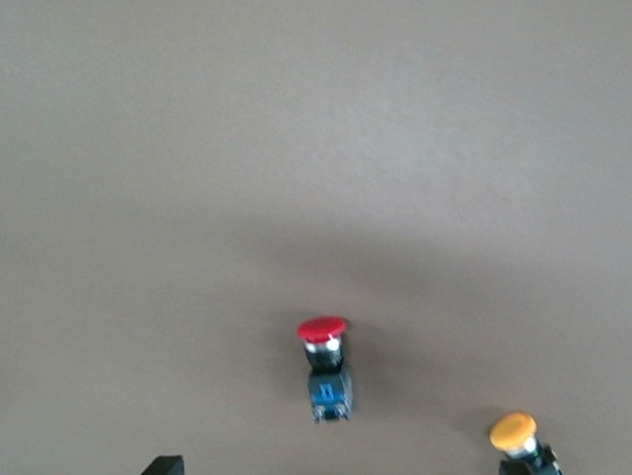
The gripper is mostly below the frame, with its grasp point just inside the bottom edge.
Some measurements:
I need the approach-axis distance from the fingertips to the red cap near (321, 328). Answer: 0.257 meters.
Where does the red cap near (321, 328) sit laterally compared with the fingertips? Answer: 0.034 meters to the left.
